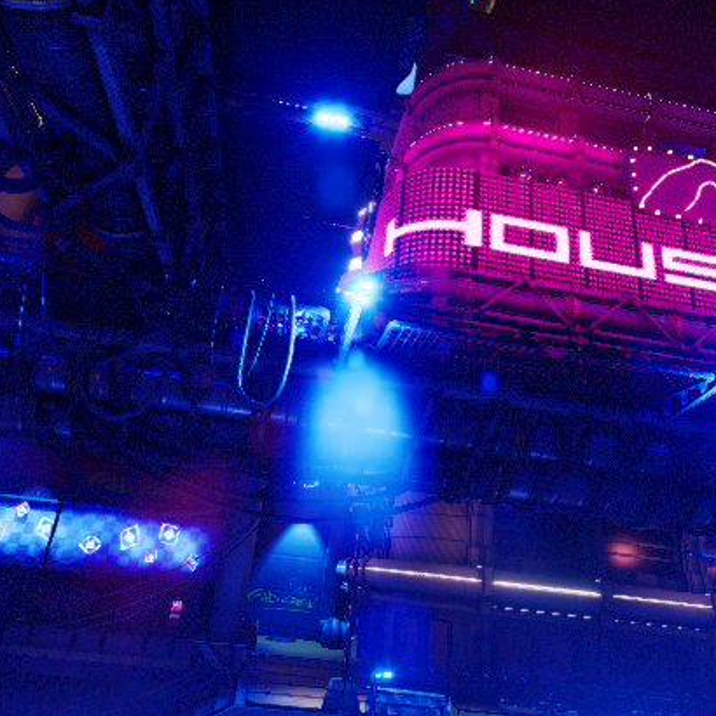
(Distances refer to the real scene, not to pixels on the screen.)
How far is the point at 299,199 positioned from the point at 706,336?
19635 millimetres

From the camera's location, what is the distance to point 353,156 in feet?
50.9

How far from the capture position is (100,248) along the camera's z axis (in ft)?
109

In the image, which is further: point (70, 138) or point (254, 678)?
point (254, 678)

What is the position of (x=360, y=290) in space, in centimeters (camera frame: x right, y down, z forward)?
(4, -113, 921)

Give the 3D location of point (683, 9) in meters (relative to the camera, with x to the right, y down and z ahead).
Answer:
(35.05, -37.61, 59.33)

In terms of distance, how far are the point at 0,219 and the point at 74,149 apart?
1829mm

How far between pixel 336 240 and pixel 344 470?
9.24 meters

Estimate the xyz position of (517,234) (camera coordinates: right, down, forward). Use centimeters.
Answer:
(789, -613, 2750)

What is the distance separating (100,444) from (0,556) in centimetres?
1962

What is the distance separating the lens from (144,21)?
30.3 feet

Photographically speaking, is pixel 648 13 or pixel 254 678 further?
pixel 648 13

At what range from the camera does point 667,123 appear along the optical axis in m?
33.7

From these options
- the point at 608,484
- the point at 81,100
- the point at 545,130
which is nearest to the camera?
the point at 81,100

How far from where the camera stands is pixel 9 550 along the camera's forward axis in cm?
2673

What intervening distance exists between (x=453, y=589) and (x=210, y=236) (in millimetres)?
16233

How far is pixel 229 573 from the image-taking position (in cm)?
2734

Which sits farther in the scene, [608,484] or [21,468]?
[21,468]

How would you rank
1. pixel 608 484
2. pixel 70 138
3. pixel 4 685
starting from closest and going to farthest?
pixel 70 138 → pixel 608 484 → pixel 4 685

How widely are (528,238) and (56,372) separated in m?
22.5

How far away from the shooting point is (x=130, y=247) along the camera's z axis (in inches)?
463

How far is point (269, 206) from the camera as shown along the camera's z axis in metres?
18.1

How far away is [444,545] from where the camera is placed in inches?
943
